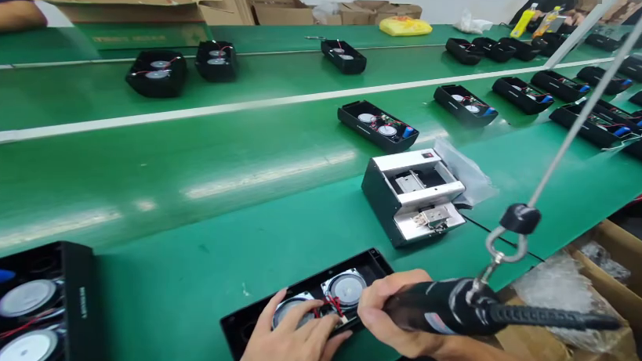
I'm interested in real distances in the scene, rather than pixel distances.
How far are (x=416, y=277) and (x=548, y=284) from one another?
0.899 metres

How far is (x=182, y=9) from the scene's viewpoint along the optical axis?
86.5 centimetres

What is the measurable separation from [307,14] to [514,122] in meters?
2.543

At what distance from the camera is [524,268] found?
0.402 metres

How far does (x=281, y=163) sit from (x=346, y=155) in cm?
15.6

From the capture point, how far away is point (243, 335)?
323 millimetres

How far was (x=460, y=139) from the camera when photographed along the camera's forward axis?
2.522 feet

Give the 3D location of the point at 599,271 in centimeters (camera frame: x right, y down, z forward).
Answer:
(97.8, 43.5, 68.3)

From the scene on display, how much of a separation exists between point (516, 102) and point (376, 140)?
666mm

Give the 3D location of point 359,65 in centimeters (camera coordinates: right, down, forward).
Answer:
(14.1, -56.3, 88.3)

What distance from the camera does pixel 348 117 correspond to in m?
0.651

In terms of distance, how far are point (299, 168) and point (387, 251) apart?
1.023 ft

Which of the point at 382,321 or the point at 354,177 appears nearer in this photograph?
the point at 382,321

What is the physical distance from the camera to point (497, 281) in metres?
0.395

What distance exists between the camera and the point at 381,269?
1.204 feet

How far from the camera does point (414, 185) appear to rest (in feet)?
1.304

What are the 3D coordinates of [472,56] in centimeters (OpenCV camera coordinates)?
(69.1, -76.9, 99.6)

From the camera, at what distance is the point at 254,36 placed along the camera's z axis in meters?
1.128

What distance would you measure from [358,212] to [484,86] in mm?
902
